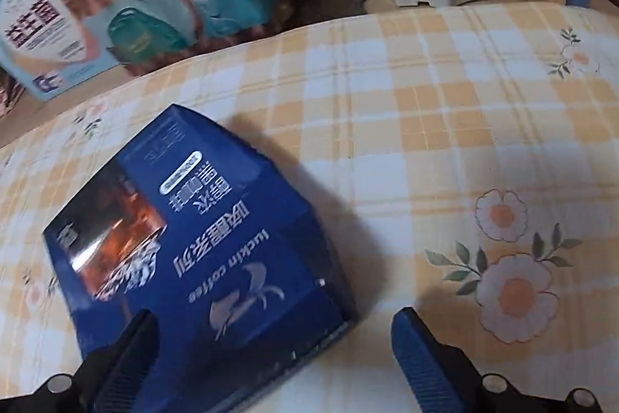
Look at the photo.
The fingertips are 2.2 centimeters off the table.
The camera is 14.6 centimeters above the table.
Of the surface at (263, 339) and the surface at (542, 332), the surface at (542, 332) is lower.
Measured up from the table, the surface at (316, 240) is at 2.9 centimeters.
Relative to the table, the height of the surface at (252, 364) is 3.6 centimeters.
